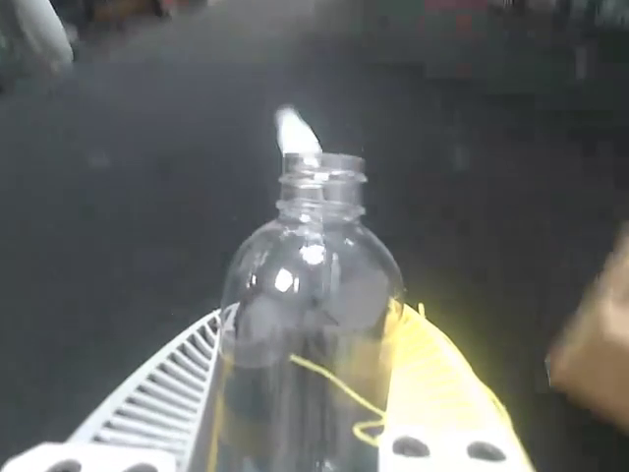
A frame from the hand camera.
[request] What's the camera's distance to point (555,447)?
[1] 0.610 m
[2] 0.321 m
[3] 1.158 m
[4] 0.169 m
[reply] [4] 0.169 m
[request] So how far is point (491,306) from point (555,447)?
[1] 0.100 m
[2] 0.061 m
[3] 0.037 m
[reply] [2] 0.061 m
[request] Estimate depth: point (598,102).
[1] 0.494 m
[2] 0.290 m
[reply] [2] 0.290 m
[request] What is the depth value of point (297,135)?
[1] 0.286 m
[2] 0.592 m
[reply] [1] 0.286 m
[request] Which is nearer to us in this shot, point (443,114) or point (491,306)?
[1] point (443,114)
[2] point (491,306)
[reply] [2] point (491,306)
